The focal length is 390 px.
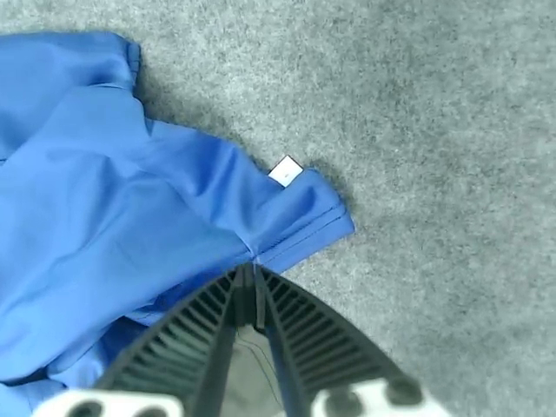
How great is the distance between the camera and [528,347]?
0.243m

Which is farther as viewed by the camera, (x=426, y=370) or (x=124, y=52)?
(x=426, y=370)

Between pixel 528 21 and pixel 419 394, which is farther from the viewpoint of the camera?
pixel 528 21

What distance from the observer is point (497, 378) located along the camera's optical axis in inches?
9.70

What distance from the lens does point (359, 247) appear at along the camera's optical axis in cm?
23.7

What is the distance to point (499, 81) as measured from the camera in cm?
22.0

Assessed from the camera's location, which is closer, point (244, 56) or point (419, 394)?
point (419, 394)

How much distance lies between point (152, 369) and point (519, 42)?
9.54 inches

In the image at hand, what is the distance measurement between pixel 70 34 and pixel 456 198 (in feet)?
0.779

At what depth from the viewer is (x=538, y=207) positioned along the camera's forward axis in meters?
0.229

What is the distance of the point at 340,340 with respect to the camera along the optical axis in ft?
0.314

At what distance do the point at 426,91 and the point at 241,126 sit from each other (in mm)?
107

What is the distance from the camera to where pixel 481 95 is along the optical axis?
0.725 ft

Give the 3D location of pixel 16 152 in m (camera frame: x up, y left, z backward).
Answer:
(0.030, 0.137, -0.207)

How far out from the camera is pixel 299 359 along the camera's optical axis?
9.2 centimetres

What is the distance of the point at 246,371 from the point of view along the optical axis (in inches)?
9.54

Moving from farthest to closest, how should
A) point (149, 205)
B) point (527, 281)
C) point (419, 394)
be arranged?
point (527, 281), point (149, 205), point (419, 394)

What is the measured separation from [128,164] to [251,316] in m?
0.121

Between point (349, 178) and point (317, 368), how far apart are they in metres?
0.157

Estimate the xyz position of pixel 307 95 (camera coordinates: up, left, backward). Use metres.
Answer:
(0.066, -0.018, -0.226)

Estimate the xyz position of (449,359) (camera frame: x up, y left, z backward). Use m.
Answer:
(-0.093, -0.108, -0.245)

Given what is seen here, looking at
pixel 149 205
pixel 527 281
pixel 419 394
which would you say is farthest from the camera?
pixel 527 281

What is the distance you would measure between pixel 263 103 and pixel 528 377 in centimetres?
23.7
